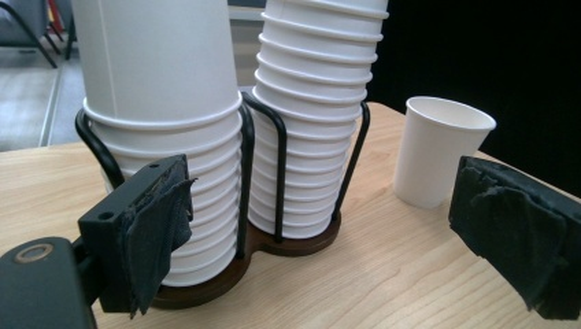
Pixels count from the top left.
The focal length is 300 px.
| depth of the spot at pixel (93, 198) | 11.8 inches. |
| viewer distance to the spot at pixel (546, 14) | 35.0 inches. |
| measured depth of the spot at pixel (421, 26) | 47.1 inches. |
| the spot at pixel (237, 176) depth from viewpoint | 7.9 inches. |
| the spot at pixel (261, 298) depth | 8.9 inches. |
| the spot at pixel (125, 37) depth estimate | 5.0 inches. |
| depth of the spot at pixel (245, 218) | 8.8 inches. |
